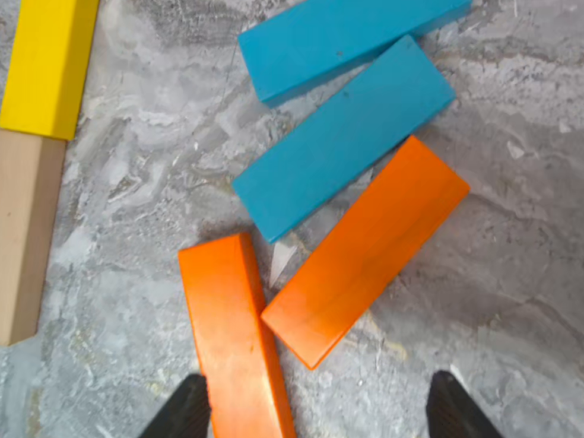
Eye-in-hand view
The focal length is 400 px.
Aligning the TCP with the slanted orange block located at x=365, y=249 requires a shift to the right.
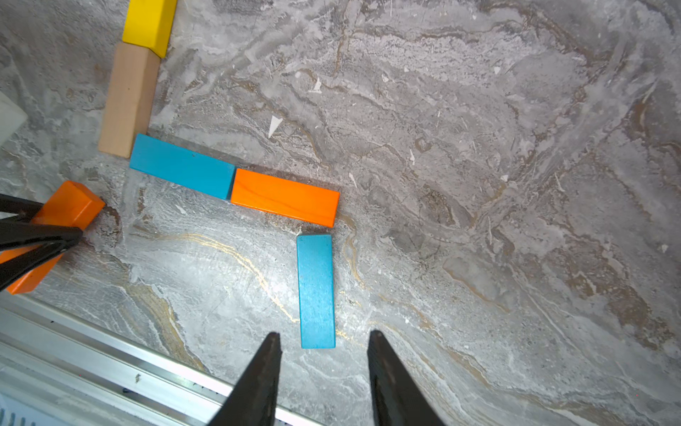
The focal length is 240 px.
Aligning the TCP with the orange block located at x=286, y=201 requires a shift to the left.
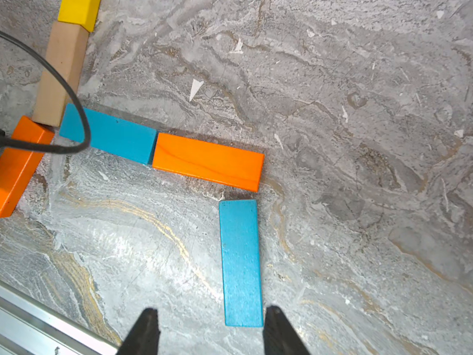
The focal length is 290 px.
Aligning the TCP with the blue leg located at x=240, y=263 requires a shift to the right.
